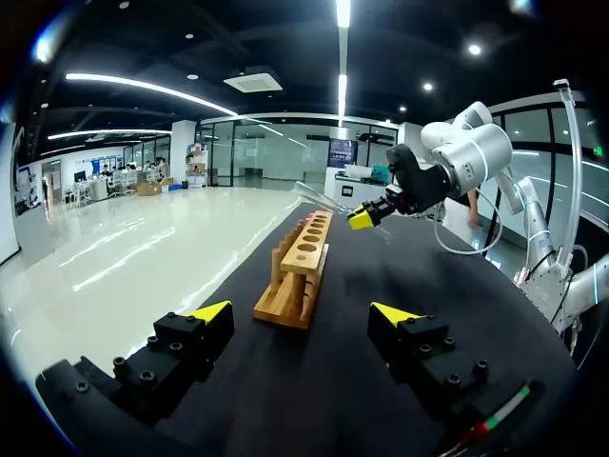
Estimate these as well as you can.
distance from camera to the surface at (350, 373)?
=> approx. 0.161 metres
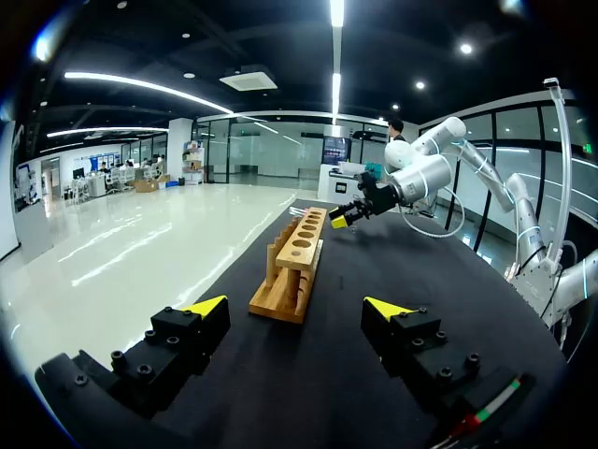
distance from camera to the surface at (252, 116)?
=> approx. 4.948 metres
